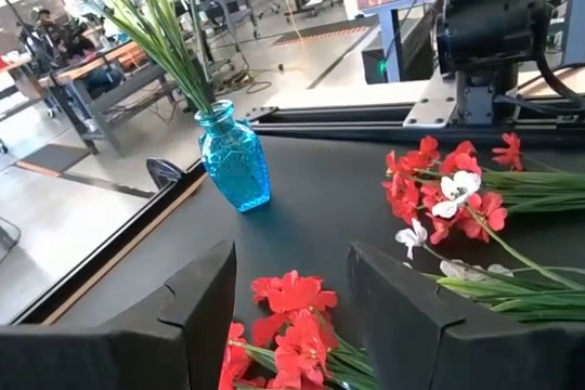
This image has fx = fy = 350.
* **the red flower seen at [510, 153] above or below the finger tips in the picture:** Above
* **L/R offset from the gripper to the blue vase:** Left: 44 mm
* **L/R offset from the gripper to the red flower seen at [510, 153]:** Right: 208 mm
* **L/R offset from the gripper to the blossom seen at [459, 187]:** Right: 113 mm
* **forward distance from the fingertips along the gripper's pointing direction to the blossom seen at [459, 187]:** 113 mm
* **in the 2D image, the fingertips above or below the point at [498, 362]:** Above
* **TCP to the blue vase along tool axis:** 282 mm
